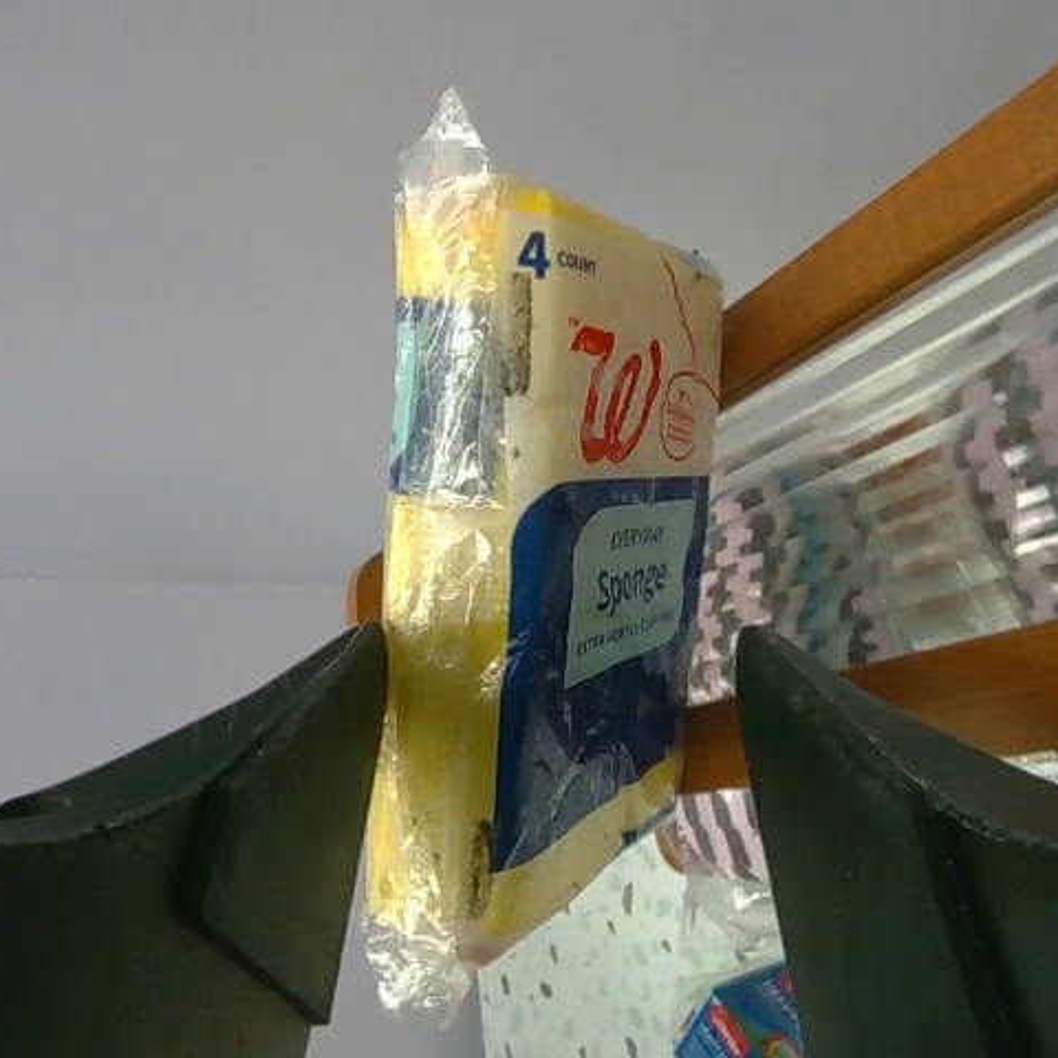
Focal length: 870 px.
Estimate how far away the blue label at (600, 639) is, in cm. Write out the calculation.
Physical size ≈ 5.9 cm
Endpoints: (588, 812), (612, 482)
Size in pixels = sqrt((612 - 588)^2 + (812 - 482)^2) = 331 px
Distance = focal length * physical size / size in pixels = 870 * 5.9 / 331 = 15.5 cm
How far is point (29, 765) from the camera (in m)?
0.759
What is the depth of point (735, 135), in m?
0.321
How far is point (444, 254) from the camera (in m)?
0.128
